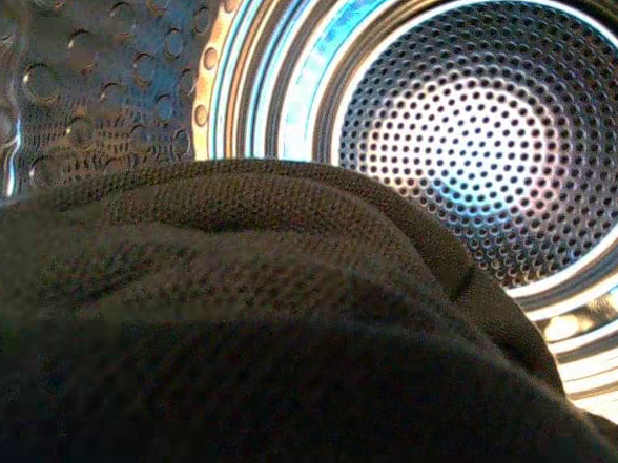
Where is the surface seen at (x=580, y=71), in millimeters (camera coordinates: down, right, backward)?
(-159, 269, -421)

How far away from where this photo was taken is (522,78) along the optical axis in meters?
0.444

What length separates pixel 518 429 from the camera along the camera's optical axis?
0.065m

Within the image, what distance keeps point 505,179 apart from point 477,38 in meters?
0.151

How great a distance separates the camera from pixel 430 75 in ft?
1.543

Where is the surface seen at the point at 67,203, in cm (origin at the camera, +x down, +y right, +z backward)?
(-0.5, -4.1, -7.2)

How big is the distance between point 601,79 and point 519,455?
47.1 centimetres

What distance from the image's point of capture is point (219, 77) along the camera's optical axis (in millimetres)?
437

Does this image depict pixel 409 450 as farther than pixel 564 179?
No

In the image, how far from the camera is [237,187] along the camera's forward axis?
0.228 ft

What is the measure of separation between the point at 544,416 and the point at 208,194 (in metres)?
0.064

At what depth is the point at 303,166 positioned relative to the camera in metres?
0.080

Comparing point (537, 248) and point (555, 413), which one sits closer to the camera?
point (555, 413)

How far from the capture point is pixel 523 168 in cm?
45.3

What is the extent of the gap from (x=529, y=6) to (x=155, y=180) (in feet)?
1.528

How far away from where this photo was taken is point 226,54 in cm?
43.0

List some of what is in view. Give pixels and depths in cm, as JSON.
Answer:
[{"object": "washing machine drum", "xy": [485, 131], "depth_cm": 46.1}]
